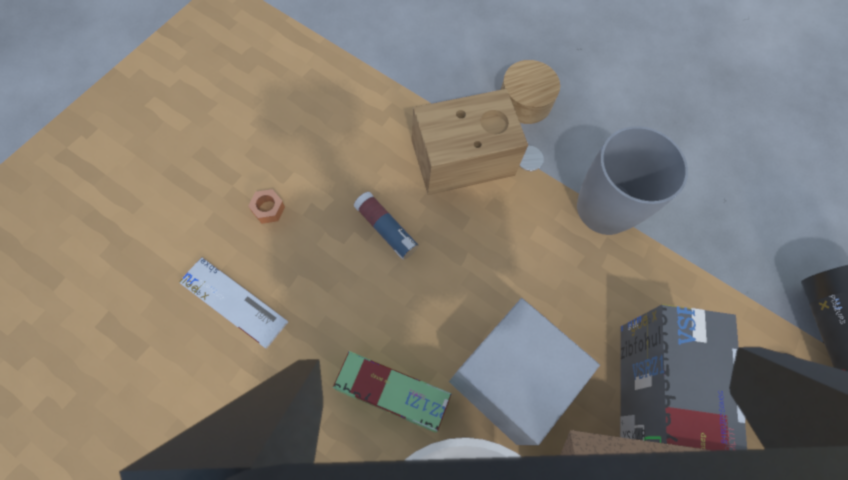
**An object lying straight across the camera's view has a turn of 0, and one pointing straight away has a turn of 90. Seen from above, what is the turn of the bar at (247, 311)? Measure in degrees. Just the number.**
35

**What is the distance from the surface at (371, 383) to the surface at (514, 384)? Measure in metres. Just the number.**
0.082

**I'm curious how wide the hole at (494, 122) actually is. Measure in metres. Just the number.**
0.018

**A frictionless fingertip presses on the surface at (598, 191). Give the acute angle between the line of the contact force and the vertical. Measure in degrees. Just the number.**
88

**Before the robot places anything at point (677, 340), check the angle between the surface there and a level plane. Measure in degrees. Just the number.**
0

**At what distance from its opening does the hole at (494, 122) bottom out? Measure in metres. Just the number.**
0.006

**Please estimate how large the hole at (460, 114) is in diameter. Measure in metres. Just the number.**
0.007

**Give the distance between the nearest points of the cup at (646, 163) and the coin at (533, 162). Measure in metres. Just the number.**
0.033

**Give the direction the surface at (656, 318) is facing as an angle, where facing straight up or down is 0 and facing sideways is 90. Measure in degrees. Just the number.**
90

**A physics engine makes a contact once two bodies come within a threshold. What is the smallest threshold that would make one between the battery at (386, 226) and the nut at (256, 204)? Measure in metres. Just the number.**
0.047

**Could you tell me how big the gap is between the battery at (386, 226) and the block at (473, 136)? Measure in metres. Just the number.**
0.031

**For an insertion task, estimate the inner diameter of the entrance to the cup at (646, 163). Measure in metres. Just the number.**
0.049

